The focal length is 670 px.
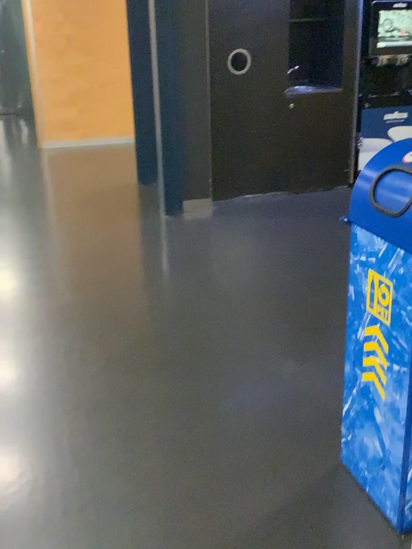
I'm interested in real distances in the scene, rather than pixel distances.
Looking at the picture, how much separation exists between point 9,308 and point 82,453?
1.41m

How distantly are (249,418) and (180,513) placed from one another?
57 cm

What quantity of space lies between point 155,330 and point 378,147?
1679 millimetres

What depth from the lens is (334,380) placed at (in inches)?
110

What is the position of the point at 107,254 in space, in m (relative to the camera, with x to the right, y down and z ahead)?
(-0.63, -0.13, 4.32)

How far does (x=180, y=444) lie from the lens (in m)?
2.42

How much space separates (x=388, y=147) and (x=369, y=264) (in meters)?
0.36

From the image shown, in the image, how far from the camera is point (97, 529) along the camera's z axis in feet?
6.63

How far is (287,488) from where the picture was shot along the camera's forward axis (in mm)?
2188

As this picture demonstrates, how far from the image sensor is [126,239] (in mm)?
4614

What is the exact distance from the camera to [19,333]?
329 cm

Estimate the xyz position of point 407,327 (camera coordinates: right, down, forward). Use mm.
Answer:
(541, 142, 1819)

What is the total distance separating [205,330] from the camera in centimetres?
328

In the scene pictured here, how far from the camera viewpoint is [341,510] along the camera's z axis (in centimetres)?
208

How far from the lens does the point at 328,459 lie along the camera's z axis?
2.34 metres

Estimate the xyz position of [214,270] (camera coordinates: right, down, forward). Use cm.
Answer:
(5, -2, 401)
